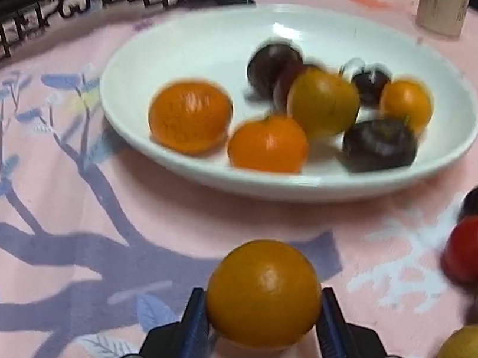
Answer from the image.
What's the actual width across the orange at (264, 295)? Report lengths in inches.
1.4 in wide.

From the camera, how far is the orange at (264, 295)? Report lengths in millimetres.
Depth: 102 mm.

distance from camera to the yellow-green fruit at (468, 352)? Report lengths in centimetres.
Depth: 11.1 cm.

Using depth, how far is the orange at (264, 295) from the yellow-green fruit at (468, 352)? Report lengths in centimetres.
8.3 cm

